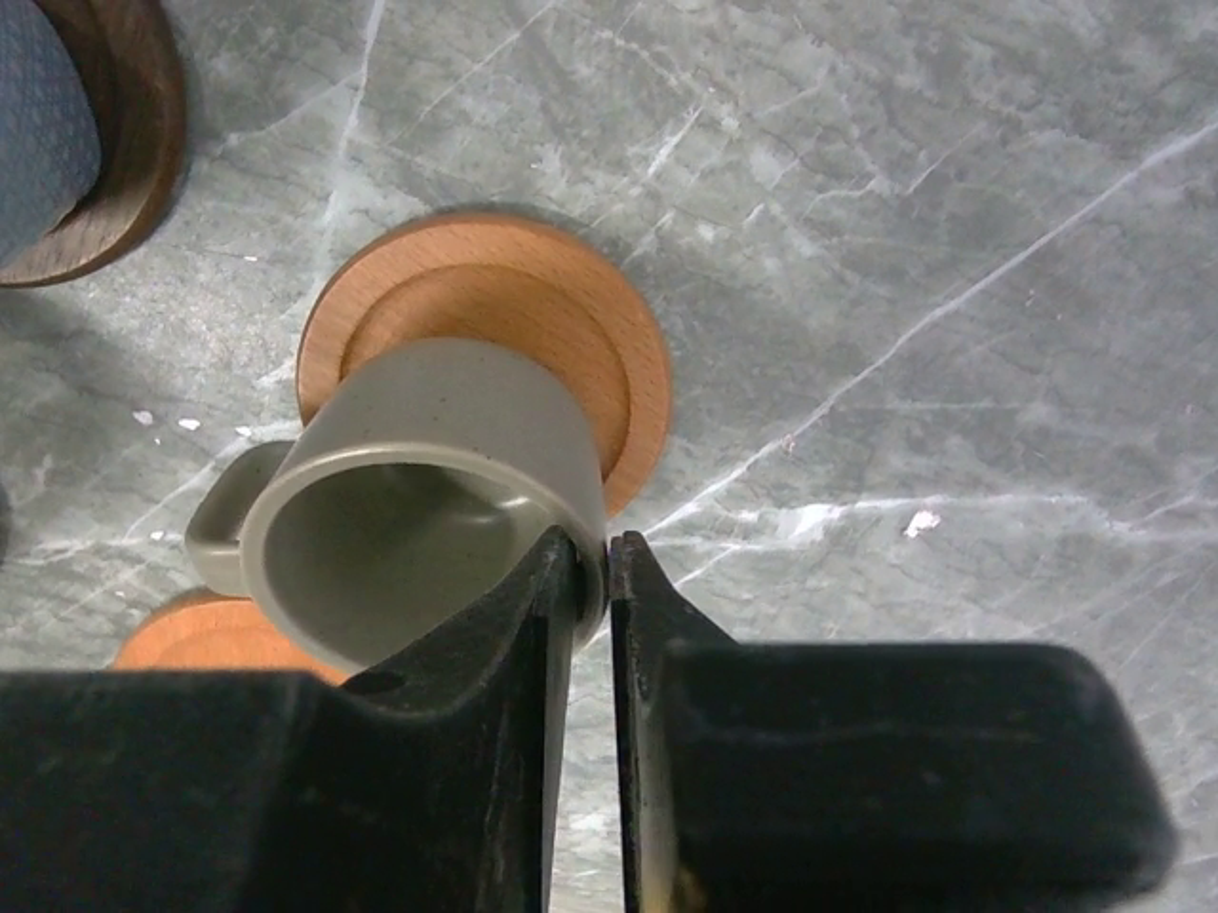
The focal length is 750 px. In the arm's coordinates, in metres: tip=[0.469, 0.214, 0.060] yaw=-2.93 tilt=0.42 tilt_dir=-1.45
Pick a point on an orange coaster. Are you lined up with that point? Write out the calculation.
Orange coaster: pixel (514, 284)
Spot straight below the gripper: (604, 440)
Error right in the picture ≈ -0.020 m
Error up in the picture ≈ 0.040 m
Picture right, in the arm's axes = (cos(yaw), sin(yaw)) = (cos(-2.93), sin(-2.93)) = (-0.978, -0.210)
Picture up, in the arm's axes = (-sin(yaw), cos(yaw)) = (0.210, -0.978)
Move = error right × picture right + error up × picture up = -0.020 × (-0.978, -0.210) + 0.040 × (0.210, -0.978) = (0.028, -0.035) m
New position = tip + move = (0.469, 0.214) + (0.028, -0.035) = (0.497, 0.179) m
Distance to move = √(0.028² + (-0.035)²) = 0.045 m
Lined up (within 0.02 m)? 0.045 ≥ 0.02, so no
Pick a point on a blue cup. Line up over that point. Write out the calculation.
Blue cup: pixel (48, 128)
Spot straight below the gripper: (604, 440)
Error right in the picture ≈ -0.094 m
Error up in the picture ≈ 0.074 m
Picture right, in the arm's axes = (cos(yaw), sin(yaw)) = (cos(-2.93), sin(-2.93)) = (-0.978, -0.210)
Picture up, in the arm's axes = (-sin(yaw), cos(yaw)) = (0.210, -0.978)
Move = error right × picture right + error up × picture up = -0.094 × (-0.978, -0.210) + 0.074 × (0.210, -0.978) = (0.107, -0.053) m
New position = tip + move = (0.469, 0.214) + (0.107, -0.053) = (0.576, 0.161) m
Distance to move = √(0.107² + (-0.053)²) = 0.119 m
Lined up before the move (within 0.02 m)? 0.119 ≥ 0.02, so no
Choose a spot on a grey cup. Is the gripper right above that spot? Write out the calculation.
Grey cup: pixel (370, 527)
Spot straight below the gripper: (604, 440)
Error right in the picture ≈ -0.053 m
Error up in the picture ≈ -0.009 m
Picture right, in the arm's axes = (cos(yaw), sin(yaw)) = (cos(-2.93), sin(-2.93)) = (-0.978, -0.210)
Picture up, in the arm's axes = (-sin(yaw), cos(yaw)) = (0.210, -0.978)
Move = error right × picture right + error up × picture up = -0.053 × (-0.978, -0.210) + (-0.009) × (0.210, -0.978) = (0.050, 0.020) m
New position = tip + move = (0.469, 0.214) + (0.050, 0.020) = (0.519, 0.234) m
Distance to move = √(0.050² + 0.020²) = 0.054 m
Lined up (within 0.02 m)? 0.054 ≥ 0.02, so no
